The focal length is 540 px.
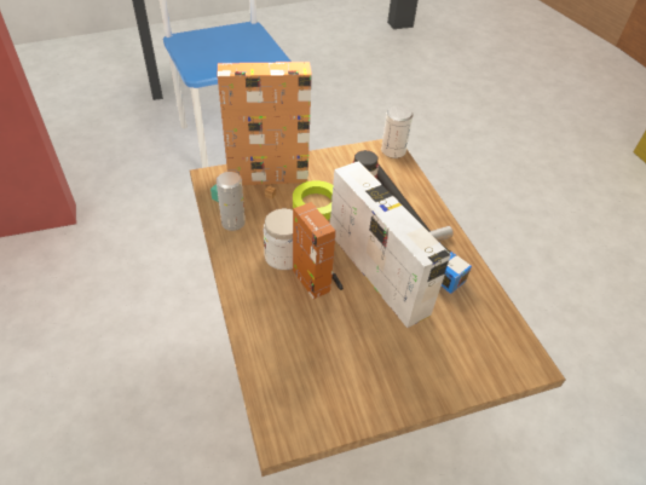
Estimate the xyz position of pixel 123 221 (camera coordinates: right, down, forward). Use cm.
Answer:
(-79.8, -8.3, 215.5)

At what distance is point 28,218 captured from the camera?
2039 millimetres

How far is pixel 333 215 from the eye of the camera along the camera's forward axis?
116.9 cm

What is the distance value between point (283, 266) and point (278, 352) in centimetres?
19.7

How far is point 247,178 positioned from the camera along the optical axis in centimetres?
130.3

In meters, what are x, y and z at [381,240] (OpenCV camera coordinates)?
(0.111, -0.005, 1.017)

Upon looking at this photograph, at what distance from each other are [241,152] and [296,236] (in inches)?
12.38

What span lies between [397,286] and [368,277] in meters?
0.11

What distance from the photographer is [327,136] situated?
8.578ft

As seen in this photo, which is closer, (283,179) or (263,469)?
(263,469)

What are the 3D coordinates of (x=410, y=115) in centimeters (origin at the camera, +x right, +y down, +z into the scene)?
(21.8, -31.6, 134.2)

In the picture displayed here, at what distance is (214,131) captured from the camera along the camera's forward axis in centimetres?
260.0

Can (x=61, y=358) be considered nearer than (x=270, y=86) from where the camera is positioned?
No

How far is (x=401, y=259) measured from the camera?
980 millimetres

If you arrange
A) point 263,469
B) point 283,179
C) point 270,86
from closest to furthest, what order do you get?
1. point 263,469
2. point 270,86
3. point 283,179

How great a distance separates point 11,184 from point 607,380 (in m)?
2.15

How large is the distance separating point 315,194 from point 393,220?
358 millimetres

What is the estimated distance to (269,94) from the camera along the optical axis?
1.14 meters

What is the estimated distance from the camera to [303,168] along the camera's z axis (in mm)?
1301

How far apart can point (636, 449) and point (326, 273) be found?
1217mm

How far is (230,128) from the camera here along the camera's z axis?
47.03 inches

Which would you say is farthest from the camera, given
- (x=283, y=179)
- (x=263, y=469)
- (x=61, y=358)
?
(x=61, y=358)
